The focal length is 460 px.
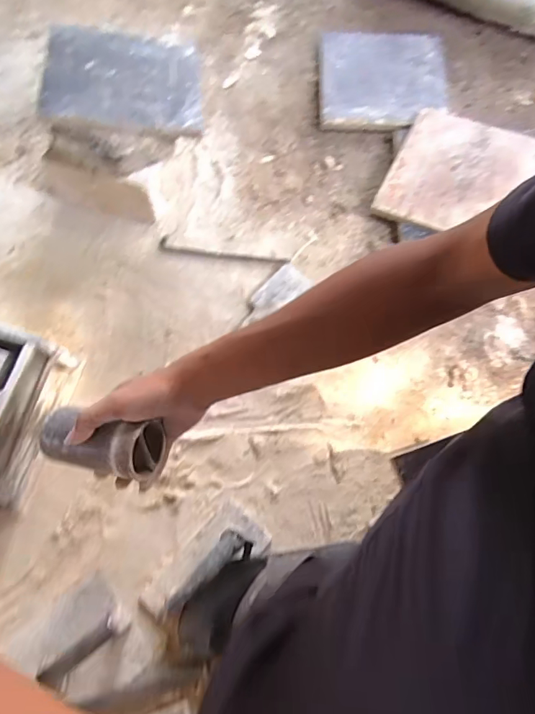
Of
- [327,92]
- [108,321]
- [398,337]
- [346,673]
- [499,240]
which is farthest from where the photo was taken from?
[327,92]

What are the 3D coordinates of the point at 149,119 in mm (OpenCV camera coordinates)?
(-189, -381, 738)

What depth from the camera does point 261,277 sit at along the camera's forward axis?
0.788 m

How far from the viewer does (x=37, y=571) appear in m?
0.645

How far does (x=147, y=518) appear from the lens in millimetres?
672

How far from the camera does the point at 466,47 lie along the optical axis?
0.982m

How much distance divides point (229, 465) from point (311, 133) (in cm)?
64.3

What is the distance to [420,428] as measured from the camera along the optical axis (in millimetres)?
714

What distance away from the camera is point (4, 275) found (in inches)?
30.65

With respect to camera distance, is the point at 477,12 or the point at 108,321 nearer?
the point at 108,321

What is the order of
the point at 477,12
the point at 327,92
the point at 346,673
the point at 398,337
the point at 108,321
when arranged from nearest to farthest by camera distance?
the point at 346,673 → the point at 398,337 → the point at 108,321 → the point at 327,92 → the point at 477,12

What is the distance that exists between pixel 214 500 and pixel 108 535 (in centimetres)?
16.0

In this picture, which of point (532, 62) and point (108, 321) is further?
point (532, 62)

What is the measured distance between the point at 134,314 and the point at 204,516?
34.5 cm

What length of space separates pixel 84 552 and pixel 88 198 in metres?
0.567

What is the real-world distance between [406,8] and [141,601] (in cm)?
122.2

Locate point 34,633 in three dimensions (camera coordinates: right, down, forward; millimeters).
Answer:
(-308, 365, 606)

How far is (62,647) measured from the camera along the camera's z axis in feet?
1.963

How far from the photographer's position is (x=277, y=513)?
2.203 feet

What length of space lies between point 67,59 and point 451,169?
0.663 metres

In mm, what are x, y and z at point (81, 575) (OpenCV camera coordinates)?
(-261, 307, 647)

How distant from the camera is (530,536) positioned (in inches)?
11.81

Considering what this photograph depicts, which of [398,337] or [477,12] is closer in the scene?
[398,337]
